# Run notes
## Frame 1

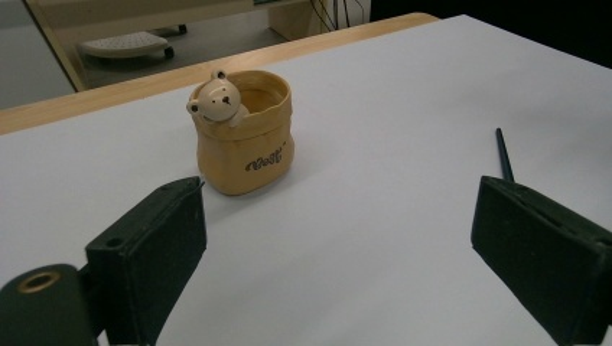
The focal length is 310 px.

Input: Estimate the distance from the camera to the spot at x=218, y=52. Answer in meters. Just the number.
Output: 1.759
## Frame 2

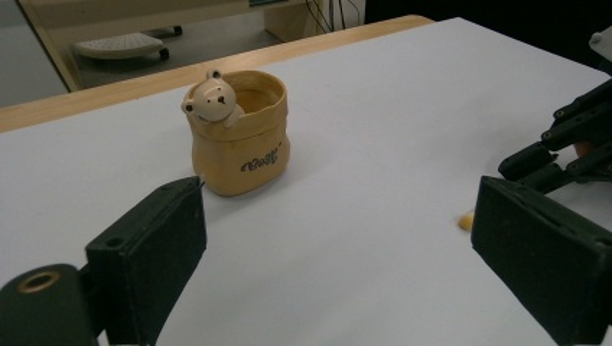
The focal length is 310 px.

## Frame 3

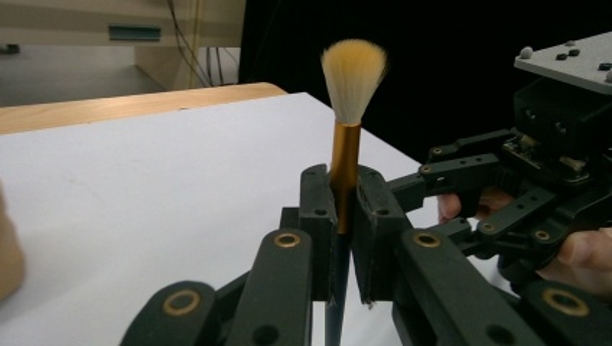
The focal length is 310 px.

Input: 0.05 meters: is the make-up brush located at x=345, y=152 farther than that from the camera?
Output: yes
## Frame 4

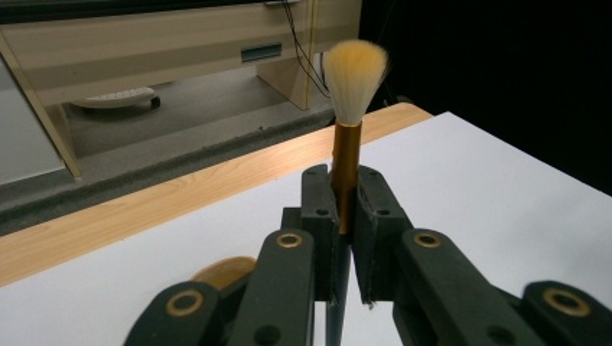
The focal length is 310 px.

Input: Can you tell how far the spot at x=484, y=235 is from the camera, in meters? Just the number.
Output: 0.383
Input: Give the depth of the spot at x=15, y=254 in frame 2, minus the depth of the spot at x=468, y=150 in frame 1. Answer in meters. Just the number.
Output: -0.095
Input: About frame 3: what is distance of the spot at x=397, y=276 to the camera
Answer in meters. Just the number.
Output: 0.076
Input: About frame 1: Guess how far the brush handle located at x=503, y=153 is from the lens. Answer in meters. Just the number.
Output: 0.308
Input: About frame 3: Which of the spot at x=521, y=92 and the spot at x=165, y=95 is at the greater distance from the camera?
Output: spot at x=165, y=95
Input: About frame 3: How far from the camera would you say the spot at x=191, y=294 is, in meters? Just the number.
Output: 0.056
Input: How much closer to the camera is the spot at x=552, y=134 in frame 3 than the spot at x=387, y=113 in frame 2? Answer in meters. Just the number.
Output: 0.189
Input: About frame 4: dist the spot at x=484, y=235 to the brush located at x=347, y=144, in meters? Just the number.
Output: 0.370
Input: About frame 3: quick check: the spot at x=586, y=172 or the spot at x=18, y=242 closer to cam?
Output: spot at x=586, y=172
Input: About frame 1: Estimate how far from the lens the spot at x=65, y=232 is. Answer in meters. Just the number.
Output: 0.236
